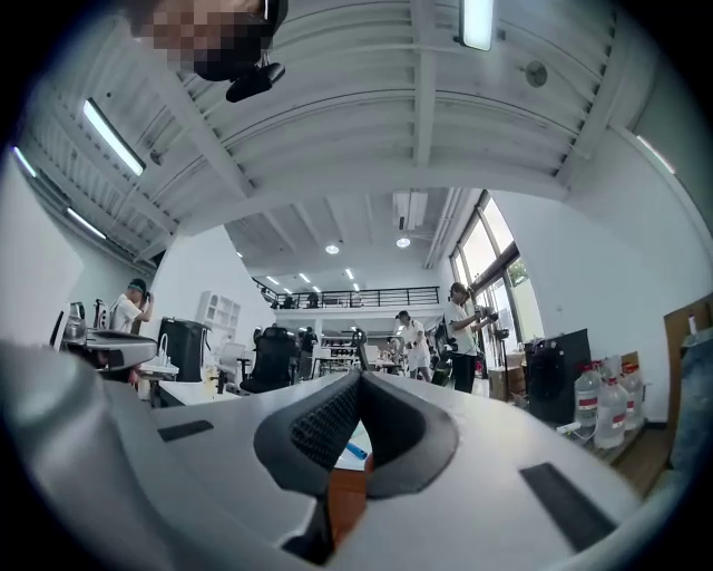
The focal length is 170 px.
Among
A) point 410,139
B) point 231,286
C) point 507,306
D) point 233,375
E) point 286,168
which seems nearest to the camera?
point 410,139

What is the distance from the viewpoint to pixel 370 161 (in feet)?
4.714

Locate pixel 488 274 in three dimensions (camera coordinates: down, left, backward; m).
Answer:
(-0.358, -3.166, -3.628)

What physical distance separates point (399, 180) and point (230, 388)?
402.9 cm

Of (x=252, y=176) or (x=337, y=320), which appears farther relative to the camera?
(x=337, y=320)

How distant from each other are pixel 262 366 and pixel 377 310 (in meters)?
5.393

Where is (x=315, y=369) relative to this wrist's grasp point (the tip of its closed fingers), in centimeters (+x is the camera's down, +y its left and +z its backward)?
(261.3, 151.6, -506.0)

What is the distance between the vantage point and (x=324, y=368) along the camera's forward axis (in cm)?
533.3

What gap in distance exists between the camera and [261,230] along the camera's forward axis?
6.533 meters

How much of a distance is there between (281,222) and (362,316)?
206.11 inches

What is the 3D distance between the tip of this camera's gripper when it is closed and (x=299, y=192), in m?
1.873

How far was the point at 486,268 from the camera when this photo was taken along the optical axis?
381.3 cm

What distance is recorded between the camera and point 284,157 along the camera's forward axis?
1361mm

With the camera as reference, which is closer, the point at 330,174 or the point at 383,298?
the point at 330,174

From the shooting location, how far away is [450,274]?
5.888 meters

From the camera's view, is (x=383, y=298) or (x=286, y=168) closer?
(x=286, y=168)

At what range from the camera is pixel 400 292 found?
22.977ft

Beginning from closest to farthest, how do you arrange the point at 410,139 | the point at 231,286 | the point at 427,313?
the point at 410,139 → the point at 231,286 → the point at 427,313

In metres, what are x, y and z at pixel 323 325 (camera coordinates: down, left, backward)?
(1.649, 1.751, -7.523)

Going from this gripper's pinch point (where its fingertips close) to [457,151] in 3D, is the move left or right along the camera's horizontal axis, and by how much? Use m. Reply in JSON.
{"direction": "right", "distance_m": 0.946}

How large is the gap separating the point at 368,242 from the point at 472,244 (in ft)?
14.222

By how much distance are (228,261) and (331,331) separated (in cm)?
539.1

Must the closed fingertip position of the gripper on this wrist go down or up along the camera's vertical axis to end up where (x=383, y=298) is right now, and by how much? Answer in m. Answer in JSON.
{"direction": "down", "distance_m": 0.331}

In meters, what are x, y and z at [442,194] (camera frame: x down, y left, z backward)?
(-2.949, -2.522, -4.551)

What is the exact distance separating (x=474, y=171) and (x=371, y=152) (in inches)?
39.47

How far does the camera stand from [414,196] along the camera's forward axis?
4567 mm

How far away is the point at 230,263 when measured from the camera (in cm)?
360.7
